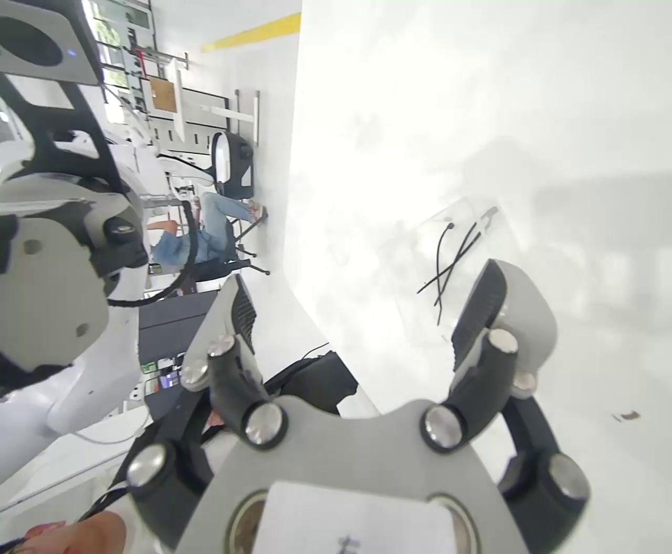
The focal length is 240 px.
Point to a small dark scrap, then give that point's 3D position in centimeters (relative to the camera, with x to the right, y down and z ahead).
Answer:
[626,416], at (14.9, 8.7, 12.8)

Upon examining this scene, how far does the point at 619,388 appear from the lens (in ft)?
0.424

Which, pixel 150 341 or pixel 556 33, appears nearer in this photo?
pixel 556 33

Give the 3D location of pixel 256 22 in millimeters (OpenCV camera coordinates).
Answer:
(-846, -2021, 1995)

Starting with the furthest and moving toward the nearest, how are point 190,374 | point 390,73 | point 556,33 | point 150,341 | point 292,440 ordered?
1. point 150,341
2. point 390,73
3. point 556,33
4. point 190,374
5. point 292,440

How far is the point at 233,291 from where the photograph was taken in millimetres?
106

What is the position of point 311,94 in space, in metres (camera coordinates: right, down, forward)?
(-0.064, -0.235, 0.332)

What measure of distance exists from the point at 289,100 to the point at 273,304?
1918 mm

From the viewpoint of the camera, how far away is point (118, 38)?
4.052m

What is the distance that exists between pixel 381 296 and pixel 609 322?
0.588ft

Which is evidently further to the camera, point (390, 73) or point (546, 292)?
point (390, 73)

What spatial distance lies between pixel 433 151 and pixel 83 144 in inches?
9.97

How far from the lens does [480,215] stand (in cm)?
17.4

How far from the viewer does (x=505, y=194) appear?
0.160 metres

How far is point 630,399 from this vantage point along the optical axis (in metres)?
0.126

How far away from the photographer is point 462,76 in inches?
6.83

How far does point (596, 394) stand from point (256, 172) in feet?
9.296

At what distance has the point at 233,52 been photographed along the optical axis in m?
2.522
